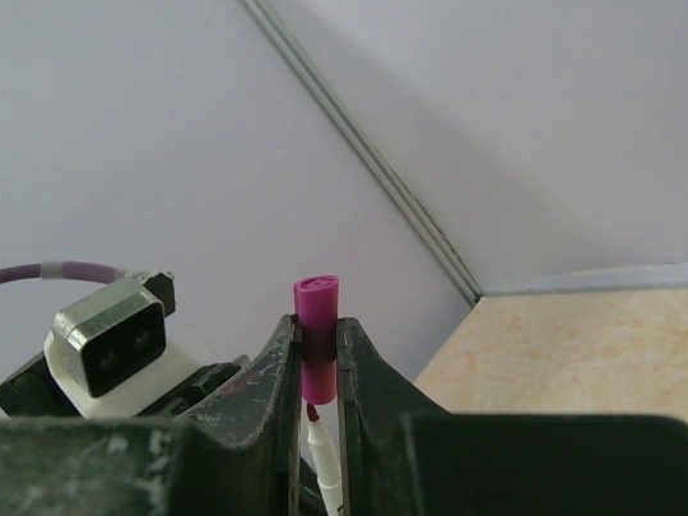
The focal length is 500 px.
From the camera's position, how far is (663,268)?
2.266 ft

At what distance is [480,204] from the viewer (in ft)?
2.853

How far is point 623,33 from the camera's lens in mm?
536

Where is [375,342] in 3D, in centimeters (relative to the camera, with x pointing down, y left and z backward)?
(15.8, -5.8, -93.7)

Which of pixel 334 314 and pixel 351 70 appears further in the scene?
pixel 351 70

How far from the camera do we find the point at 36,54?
73.7cm

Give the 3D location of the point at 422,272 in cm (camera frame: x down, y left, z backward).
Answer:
(2.8, -15.6, -100.1)

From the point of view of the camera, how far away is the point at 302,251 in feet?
2.928

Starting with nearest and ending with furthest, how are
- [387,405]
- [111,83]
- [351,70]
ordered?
[387,405] → [111,83] → [351,70]

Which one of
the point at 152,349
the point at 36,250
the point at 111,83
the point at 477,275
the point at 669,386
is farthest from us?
the point at 477,275

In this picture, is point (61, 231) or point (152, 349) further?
point (61, 231)

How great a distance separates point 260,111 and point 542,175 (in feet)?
1.584

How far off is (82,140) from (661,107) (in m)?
0.778

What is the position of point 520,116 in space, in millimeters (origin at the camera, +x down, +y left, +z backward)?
(-196, -245, -696)

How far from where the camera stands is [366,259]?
948 millimetres

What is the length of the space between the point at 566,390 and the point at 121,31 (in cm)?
84.7

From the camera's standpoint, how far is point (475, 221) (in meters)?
0.911

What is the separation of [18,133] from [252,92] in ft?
1.218

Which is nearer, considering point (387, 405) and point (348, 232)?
point (387, 405)

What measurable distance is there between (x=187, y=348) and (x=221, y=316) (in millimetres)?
72

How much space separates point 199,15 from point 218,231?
0.374 meters

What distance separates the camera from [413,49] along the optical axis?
0.745 meters

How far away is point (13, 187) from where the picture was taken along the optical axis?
2.313 feet
